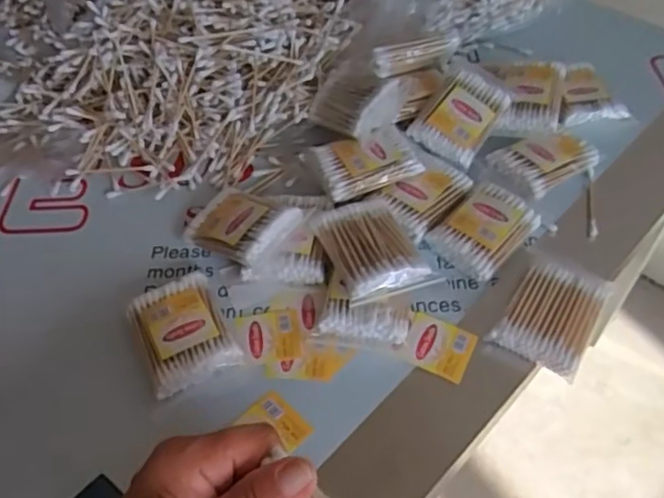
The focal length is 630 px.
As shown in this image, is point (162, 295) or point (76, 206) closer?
point (162, 295)

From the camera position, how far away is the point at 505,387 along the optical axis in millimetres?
401

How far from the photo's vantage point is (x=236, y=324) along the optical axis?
0.430 meters

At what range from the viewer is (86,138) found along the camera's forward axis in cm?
53.0

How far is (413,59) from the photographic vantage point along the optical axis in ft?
1.729

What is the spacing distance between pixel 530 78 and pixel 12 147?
1.459 feet

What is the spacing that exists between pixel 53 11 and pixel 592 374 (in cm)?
82.4

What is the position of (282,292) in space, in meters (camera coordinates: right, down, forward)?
(-0.035, 0.031, 0.440)

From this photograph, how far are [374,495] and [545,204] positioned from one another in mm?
263

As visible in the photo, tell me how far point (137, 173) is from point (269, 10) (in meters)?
0.183

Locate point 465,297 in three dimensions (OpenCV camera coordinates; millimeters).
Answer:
(94, 34, 442)

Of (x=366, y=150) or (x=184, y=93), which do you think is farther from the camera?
(x=184, y=93)

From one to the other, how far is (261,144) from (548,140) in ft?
0.776

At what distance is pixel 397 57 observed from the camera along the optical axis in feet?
1.712

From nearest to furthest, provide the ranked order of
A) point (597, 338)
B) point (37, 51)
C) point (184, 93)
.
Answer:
point (184, 93) < point (37, 51) < point (597, 338)

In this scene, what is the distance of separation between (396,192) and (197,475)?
28.0 cm

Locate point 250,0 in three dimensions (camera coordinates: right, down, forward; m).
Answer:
(-0.070, -0.213, 0.537)

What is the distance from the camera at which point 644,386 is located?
0.893m

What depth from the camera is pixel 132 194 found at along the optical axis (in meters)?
0.507

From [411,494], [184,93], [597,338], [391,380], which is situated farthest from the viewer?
[597,338]

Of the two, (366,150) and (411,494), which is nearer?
(411,494)

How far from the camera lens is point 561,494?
79.5 centimetres

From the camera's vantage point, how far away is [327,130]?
51.4 cm
